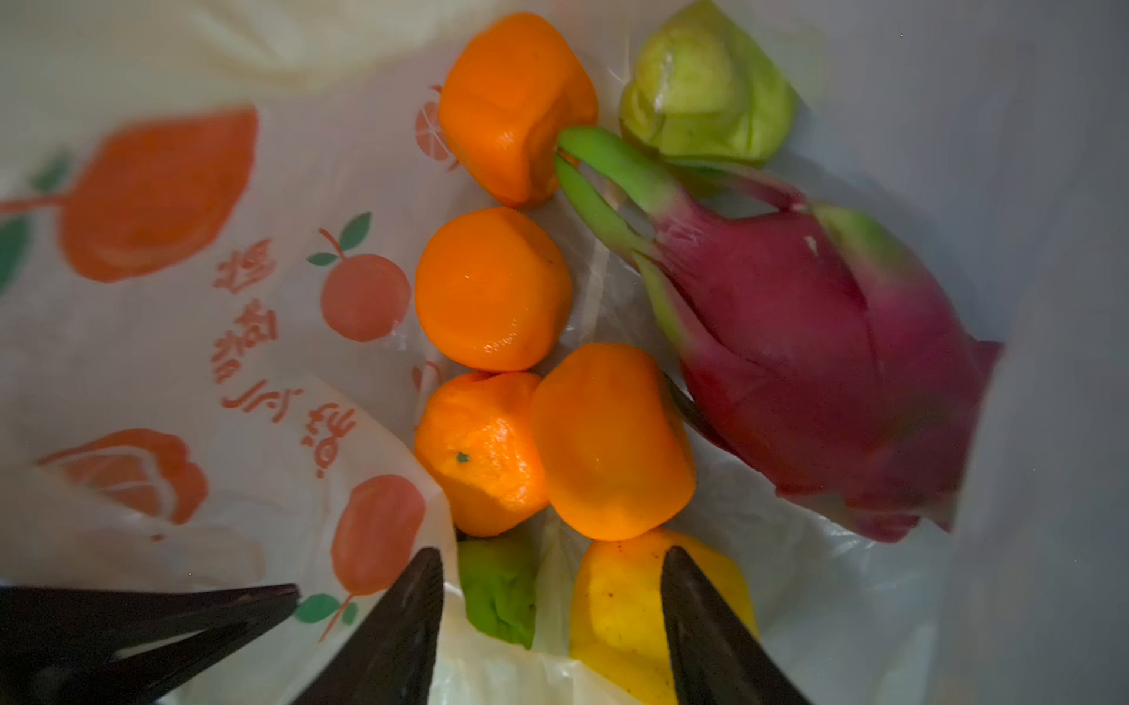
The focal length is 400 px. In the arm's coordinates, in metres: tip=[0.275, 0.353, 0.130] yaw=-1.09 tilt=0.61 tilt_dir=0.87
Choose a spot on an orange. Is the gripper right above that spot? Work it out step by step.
Orange: at (609, 434)
Going straight down, the gripper lands at: (591, 503)
Gap right in the image: about 0.006 m
Gap up in the image: about 0.024 m
Image right, in the arm's axes = (cos(yaw), sin(yaw)) = (cos(-1.09), sin(-1.09)) = (0.462, -0.887)
Image up, in the arm's axes = (-sin(yaw), cos(yaw)) = (0.887, 0.462)
Move = gap right * image right + gap up * image up = 0.006 * (0.462, -0.887) + 0.024 * (0.887, 0.462) = (0.024, 0.006) m
Goal = tip + move = (0.275, 0.353) + (0.024, 0.006) = (0.299, 0.359) m
Distance to move = sqrt(0.024^2 + 0.006^2) = 0.025 m
Lined up (within 0.02 m)? 0.025 >= 0.02, so no
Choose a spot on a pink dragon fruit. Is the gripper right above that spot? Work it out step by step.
Pink dragon fruit: at (837, 371)
Going straight down, the gripper lands at: (591, 503)
Gap right in the image: about 0.074 m
Gap up in the image: about 0.046 m
Image right, in the arm's axes = (cos(yaw), sin(yaw)) = (cos(-1.09), sin(-1.09)) = (0.462, -0.887)
Image up, in the arm's axes = (-sin(yaw), cos(yaw)) = (0.887, 0.462)
Move = gap right * image right + gap up * image up = 0.074 * (0.462, -0.887) + 0.046 * (0.887, 0.462) = (0.075, -0.044) m
Goal = tip + move = (0.275, 0.353) + (0.075, -0.044) = (0.350, 0.309) m
Distance to move = sqrt(0.075^2 + (-0.044)^2) = 0.087 m
Lined up (within 0.02 m)? 0.087 >= 0.02, so no
